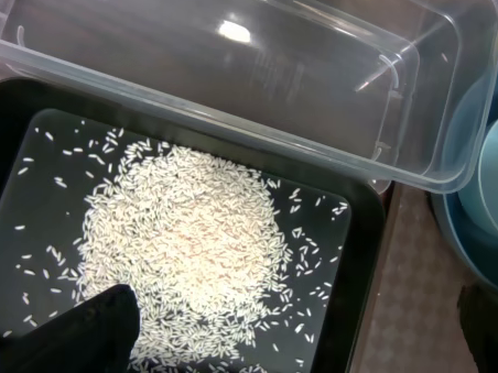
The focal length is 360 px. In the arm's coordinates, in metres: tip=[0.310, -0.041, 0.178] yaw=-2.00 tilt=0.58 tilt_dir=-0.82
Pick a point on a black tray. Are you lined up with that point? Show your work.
Black tray: at (11, 103)
Spot straight below the gripper: (237, 237)
Error right in the image ≈ -0.151 m
Error up in the image ≈ 0.089 m
Image right, in the arm's axes = (cos(yaw), sin(yaw)) = (cos(-2.00), sin(-2.00)) = (-0.416, -0.909)
Image up, in the arm's axes = (-sin(yaw), cos(yaw)) = (0.909, -0.416)
Move = error right × image right + error up × image up = -0.151 × (-0.416, -0.909) + 0.089 × (0.909, -0.416) = (0.144, 0.100) m
Goal = tip + move = (0.310, -0.041) + (0.144, 0.100) = (0.454, 0.059) m
Distance to move = √(0.144² + 0.100²) = 0.175 m
Lined up (within 0.02 m)? 0.175 ≥ 0.02, so no
